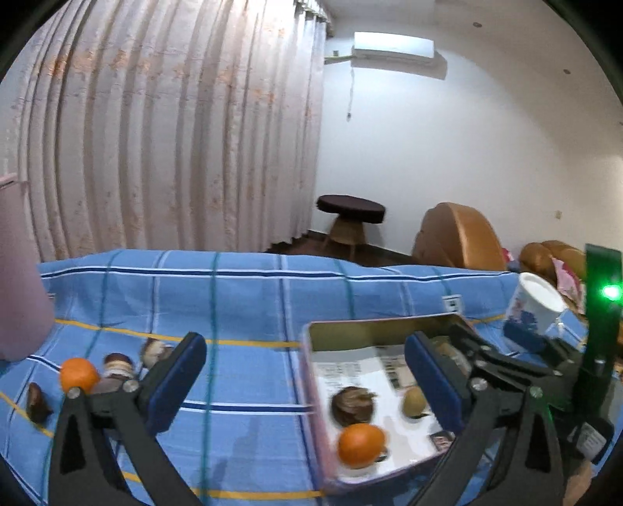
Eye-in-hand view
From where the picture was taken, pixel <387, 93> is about 1.805 m away.
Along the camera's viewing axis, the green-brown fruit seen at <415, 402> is 0.166 m out.
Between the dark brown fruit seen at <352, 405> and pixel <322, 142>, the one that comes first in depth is the dark brown fruit seen at <352, 405>.
